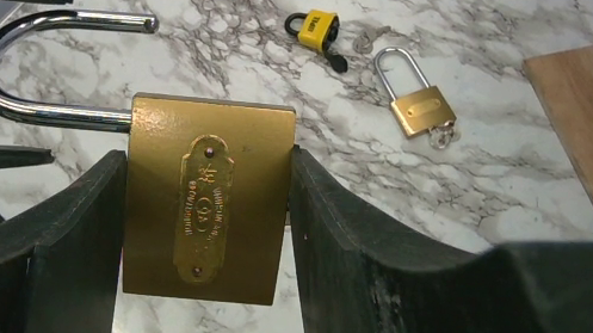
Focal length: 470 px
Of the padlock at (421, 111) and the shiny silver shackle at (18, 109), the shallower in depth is the shiny silver shackle.
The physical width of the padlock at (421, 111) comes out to 0.054 m.
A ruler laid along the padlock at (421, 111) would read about 0.138 m.
